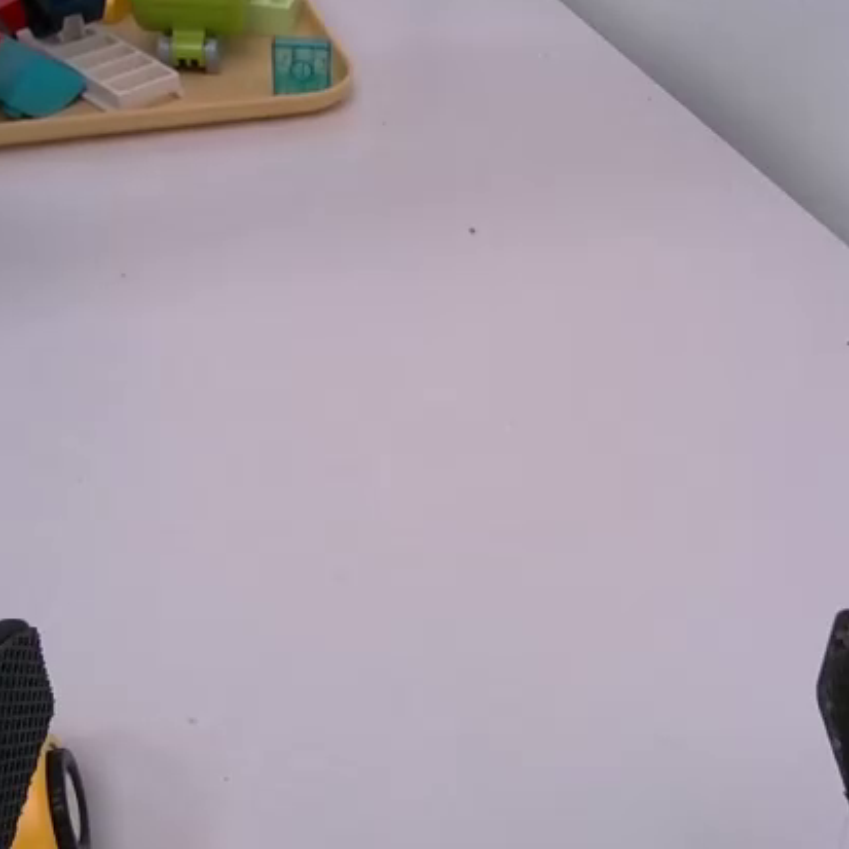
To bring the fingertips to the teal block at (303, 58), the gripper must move 7.1 centimeters to the left, 3.1 centimeters up and 40.6 centimeters forward.
